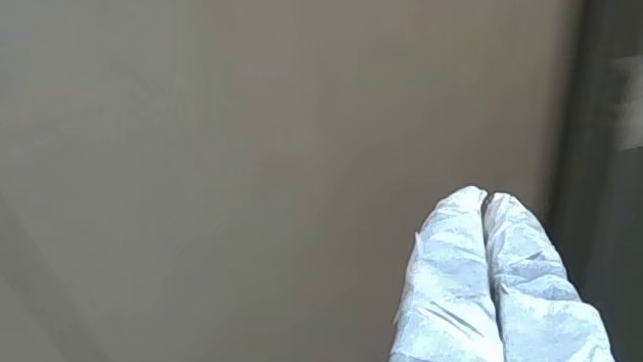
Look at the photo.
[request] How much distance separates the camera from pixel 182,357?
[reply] 0.760 m
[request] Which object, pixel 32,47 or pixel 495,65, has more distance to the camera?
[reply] pixel 495,65
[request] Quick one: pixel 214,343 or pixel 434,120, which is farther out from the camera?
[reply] pixel 214,343
